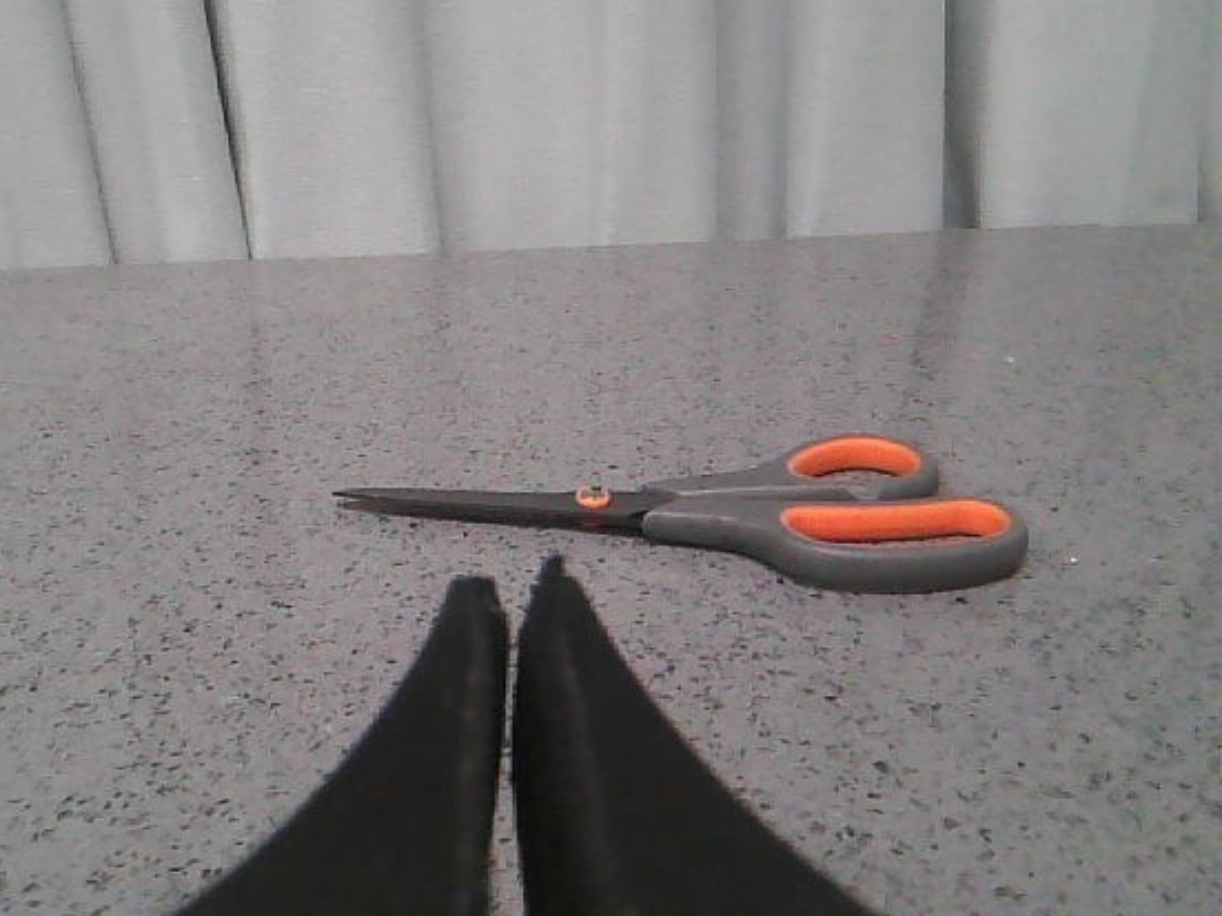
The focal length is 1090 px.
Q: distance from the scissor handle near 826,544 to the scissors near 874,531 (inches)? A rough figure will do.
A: 1 inch
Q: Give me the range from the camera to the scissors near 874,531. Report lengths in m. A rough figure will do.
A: 0.32 meters
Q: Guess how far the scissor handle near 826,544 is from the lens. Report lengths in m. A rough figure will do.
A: 0.30 meters
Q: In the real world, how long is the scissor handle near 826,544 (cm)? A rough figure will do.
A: 10 centimeters
